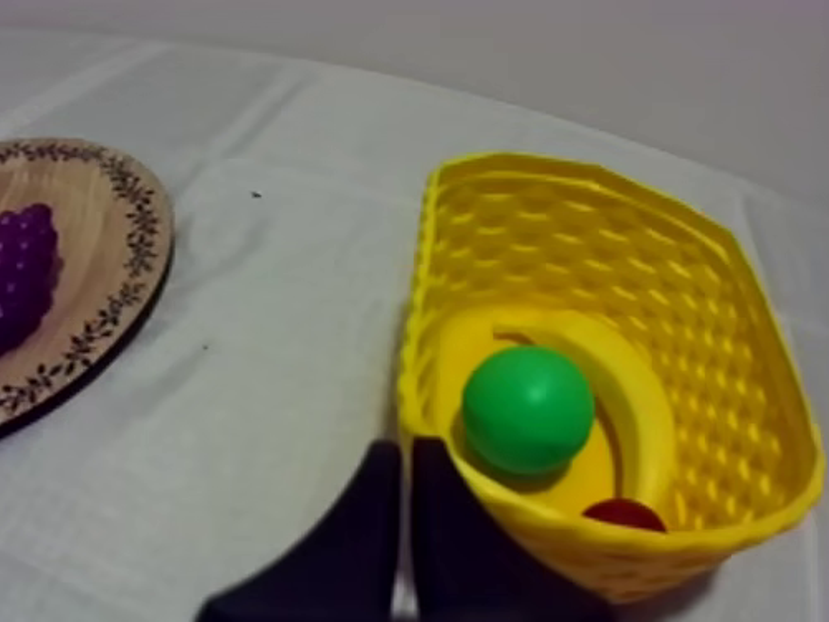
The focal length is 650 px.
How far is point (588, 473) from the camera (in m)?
0.320
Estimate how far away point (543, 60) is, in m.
0.601
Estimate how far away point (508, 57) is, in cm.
60.6
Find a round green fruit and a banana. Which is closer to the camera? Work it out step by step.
Round green fruit: at (527, 409), depth ≈ 28.5 cm
Banana: at (631, 397), depth ≈ 33.1 cm
Compare the depths: 28.5 < 33.1
Closer to the camera: round green fruit
